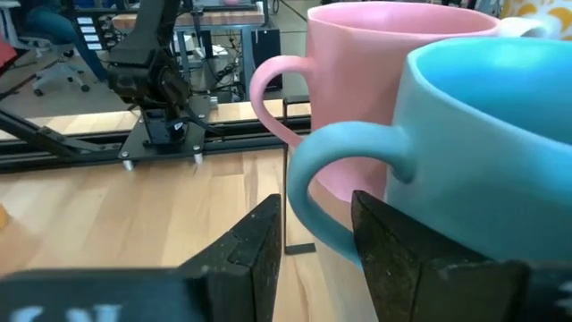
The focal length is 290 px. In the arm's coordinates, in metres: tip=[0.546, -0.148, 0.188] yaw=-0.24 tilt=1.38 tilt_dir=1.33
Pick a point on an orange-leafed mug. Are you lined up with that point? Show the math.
Orange-leafed mug: at (555, 18)
Spot straight below the gripper: below the picture
Offset right in the picture: about 0.125 m
Offset up in the picture: about 0.080 m
Picture right, in the arm's axes = (cos(yaw), sin(yaw)) = (cos(-0.24), sin(-0.24)) = (0.971, -0.238)
Picture up, in the arm's axes = (-sin(yaw), cos(yaw)) = (0.238, 0.971)
Move = offset right * picture right + offset up * picture up = 0.125 * (0.971, -0.238) + 0.080 * (0.238, 0.971) = (0.140, 0.048) m
Target = tip + move = (0.546, -0.148) + (0.140, 0.048) = (0.686, -0.100) m
Length of the move = sqrt(0.140^2 + 0.048^2) = 0.148 m
Lined up (within 0.02 m)? 0.148 >= 0.02, so no
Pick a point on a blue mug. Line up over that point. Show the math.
Blue mug: at (474, 148)
Spot straight below the gripper: below the picture
Offset right in the picture: about 0.031 m
Offset up in the picture: about -0.026 m (measured in the arm's xy plane; from this camera angle, the point appears above the landing spot)
Picture right, in the arm's axes = (cos(yaw), sin(yaw)) = (cos(-0.24), sin(-0.24)) = (0.971, -0.238)
Picture up, in the arm's axes = (-sin(yaw), cos(yaw)) = (0.238, 0.971)
Move = offset right * picture right + offset up * picture up = 0.031 * (0.971, -0.238) + (-0.026) * (0.238, 0.971) = (0.024, -0.033) m
Target = tip + move = (0.546, -0.148) + (0.024, -0.033) = (0.570, -0.181) m
Length of the move = sqrt(0.024^2 + (-0.033)^2) = 0.041 m
Lined up to begin with (within 0.02 m)? 0.041 >= 0.02, so no
